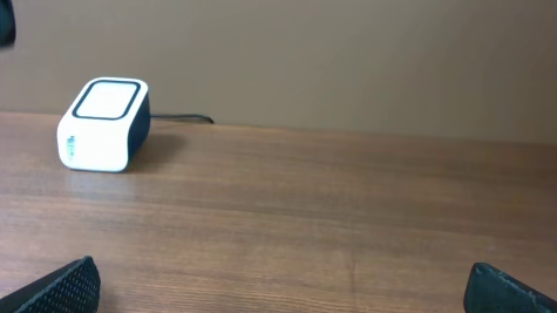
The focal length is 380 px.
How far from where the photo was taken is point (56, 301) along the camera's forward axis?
79mm

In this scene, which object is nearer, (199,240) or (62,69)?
(199,240)

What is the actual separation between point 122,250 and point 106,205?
83 mm

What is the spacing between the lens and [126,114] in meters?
0.488

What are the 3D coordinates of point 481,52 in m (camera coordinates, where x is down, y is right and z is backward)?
(-0.162, 0.315, -0.578)

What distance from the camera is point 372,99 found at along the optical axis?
621mm

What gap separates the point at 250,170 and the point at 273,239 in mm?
142

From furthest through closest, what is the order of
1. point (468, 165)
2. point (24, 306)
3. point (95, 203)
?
point (468, 165), point (95, 203), point (24, 306)

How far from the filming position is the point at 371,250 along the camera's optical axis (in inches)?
15.08

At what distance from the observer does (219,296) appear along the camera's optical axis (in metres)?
0.323

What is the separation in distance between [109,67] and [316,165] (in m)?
0.371

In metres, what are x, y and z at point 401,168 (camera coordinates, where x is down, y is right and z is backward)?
(0.016, 0.175, -0.540)

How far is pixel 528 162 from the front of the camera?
0.576m

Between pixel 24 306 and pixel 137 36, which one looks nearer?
pixel 24 306

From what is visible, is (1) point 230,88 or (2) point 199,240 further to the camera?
(1) point 230,88

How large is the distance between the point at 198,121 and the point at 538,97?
1.852 feet

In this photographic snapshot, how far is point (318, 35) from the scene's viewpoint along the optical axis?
22.69 inches

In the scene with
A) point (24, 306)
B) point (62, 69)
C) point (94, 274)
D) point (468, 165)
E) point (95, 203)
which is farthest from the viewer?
point (62, 69)

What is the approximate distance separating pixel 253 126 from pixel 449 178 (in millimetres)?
316

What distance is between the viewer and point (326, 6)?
555 millimetres

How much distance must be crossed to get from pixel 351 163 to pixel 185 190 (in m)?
0.234

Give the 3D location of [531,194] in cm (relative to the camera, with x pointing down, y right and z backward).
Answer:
(4.9, 33.3, -49.5)

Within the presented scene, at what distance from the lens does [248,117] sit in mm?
646
